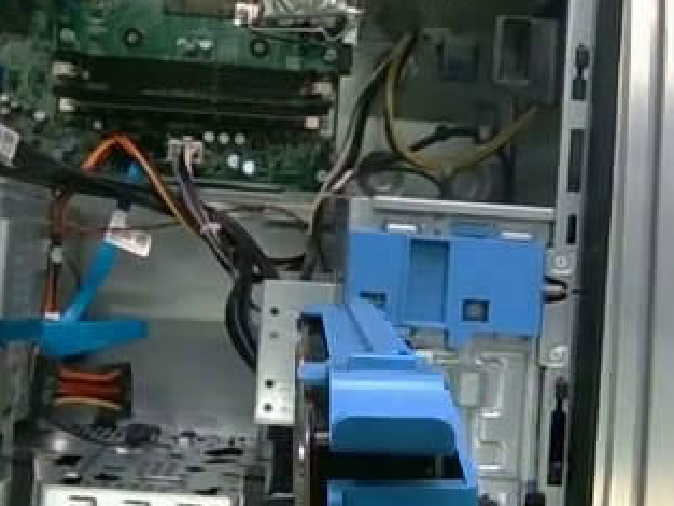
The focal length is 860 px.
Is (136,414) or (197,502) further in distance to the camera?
(136,414)

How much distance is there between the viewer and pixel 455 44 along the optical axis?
508mm

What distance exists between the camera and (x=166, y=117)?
1.605 feet

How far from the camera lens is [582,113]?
35.9 centimetres

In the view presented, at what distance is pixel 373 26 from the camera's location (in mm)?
480

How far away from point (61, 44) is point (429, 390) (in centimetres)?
43.6

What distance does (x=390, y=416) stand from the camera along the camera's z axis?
116 millimetres

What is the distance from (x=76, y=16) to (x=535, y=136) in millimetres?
274

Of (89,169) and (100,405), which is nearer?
(100,405)

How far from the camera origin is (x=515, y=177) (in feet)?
1.641

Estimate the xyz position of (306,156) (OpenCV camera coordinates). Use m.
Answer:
(-0.018, -0.058, 0.504)

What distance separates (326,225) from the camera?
43.4 centimetres

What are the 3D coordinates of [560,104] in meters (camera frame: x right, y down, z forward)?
(0.095, -0.063, 0.363)

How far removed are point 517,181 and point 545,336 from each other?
150 millimetres

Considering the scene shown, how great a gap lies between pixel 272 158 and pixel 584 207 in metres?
0.204

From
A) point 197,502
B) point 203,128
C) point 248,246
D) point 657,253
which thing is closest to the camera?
point 197,502

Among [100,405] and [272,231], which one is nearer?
[100,405]

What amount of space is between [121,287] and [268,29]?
0.178 meters

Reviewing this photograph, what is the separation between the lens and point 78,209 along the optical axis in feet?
1.501

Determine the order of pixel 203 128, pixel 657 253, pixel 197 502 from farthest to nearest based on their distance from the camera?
1. pixel 657 253
2. pixel 203 128
3. pixel 197 502

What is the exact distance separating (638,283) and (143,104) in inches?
12.63

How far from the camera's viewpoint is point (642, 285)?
1.765 ft

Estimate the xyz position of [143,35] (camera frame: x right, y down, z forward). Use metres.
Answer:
(-0.115, -0.129, 0.498)
